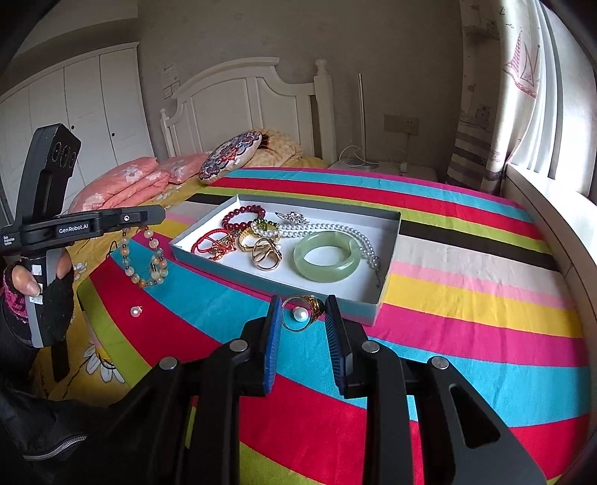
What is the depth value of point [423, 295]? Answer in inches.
8.6 inches
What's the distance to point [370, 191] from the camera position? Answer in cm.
43.9 centimeters
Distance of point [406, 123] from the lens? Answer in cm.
91.7 centimeters
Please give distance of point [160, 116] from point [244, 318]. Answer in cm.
228.1 centimeters
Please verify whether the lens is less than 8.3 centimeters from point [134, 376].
no
